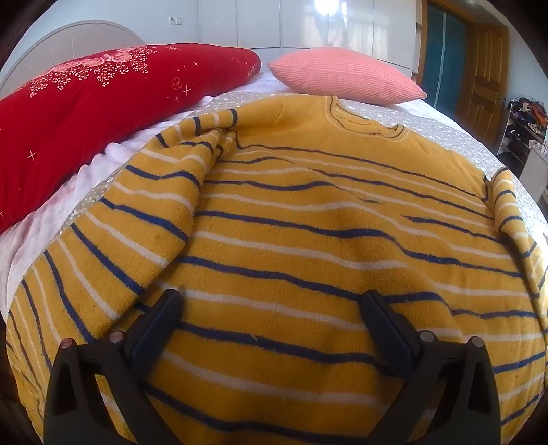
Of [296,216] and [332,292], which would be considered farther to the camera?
[296,216]

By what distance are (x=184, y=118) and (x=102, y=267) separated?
1.171 ft

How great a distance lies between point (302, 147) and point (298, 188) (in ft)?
0.29

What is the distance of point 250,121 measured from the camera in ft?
0.71

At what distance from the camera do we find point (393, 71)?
360 millimetres

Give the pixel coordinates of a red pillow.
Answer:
[89,112]

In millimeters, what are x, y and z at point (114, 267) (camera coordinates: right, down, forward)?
(-94, 22, 99)

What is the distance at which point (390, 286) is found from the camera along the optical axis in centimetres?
9.6

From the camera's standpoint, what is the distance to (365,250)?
0.11 metres

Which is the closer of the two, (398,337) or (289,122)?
(398,337)

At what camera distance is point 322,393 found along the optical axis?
0.07 m

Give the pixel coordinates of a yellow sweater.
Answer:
(308, 239)

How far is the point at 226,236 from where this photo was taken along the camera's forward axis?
131 millimetres

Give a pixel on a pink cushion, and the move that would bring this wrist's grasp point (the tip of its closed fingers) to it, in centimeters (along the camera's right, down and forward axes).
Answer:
[343,75], offset (17.6, -41.6, 26.4)

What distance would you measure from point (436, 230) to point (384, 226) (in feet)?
0.19

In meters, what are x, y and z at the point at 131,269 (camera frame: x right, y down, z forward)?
(-0.079, 0.023, 0.099)

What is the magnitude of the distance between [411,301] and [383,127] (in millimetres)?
292

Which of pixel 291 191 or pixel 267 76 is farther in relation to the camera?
pixel 267 76

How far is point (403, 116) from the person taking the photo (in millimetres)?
371

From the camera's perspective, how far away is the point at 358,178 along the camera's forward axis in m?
0.18
